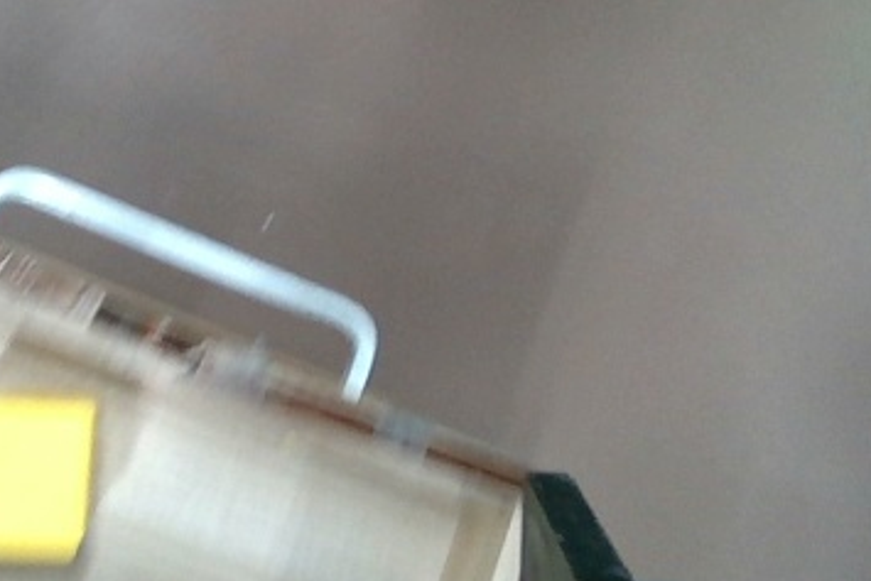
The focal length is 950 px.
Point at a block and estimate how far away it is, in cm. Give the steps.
Position in the image: (20, 476)
Opposite edges: (14, 564), (22, 392)
Size in pixels = sqrt((22 - 14)**2 + (564 - 392)**2) = 172 px
True size ~ 6.3 cm
Depth = focal length * true size / size in pixels = 950 * 6.3 / 172 = 34.8 cm
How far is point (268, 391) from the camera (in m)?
0.343
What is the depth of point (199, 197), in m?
0.524
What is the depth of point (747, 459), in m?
0.553
